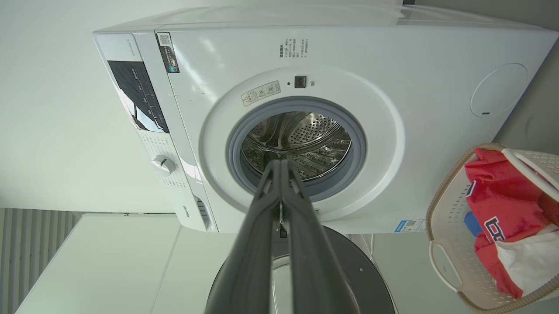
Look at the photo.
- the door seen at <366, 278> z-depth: 21.7 in
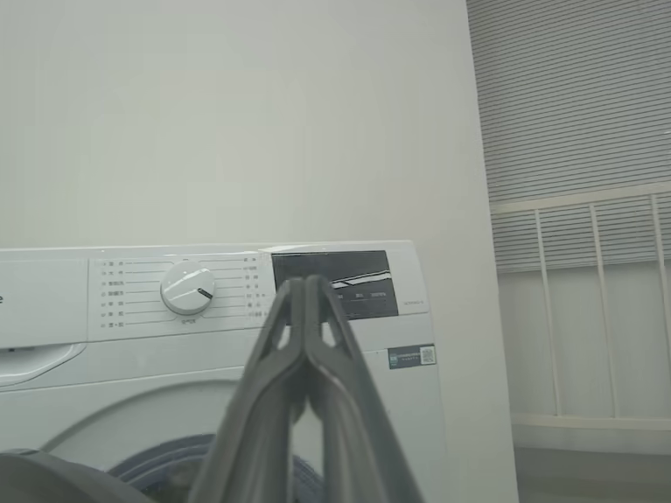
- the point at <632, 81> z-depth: 71.3 in
